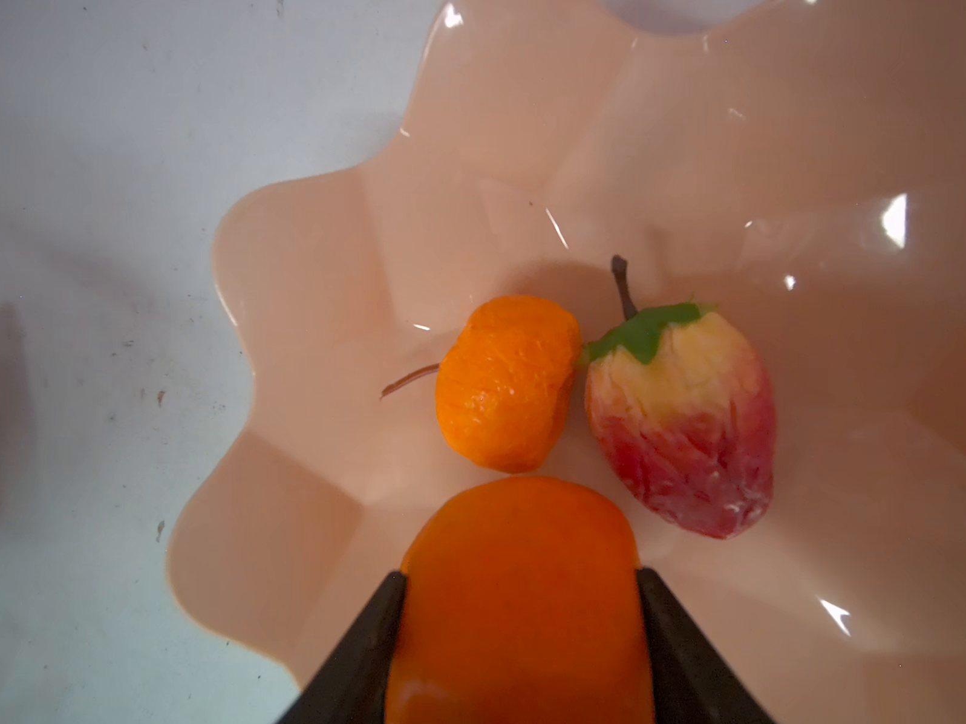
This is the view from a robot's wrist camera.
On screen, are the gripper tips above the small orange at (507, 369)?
No.
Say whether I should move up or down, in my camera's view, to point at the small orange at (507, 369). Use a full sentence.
Going by the hand-eye camera, the hand must shift toward the small orange at (507, 369) up.
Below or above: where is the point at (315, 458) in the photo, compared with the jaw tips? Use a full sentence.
The point at (315, 458) appears above the jaw tips in the photo.
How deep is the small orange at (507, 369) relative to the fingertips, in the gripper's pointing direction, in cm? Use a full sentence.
Only counting the approach direction, the small orange at (507, 369) is forward of the fingertip plane by 4.2 cm.
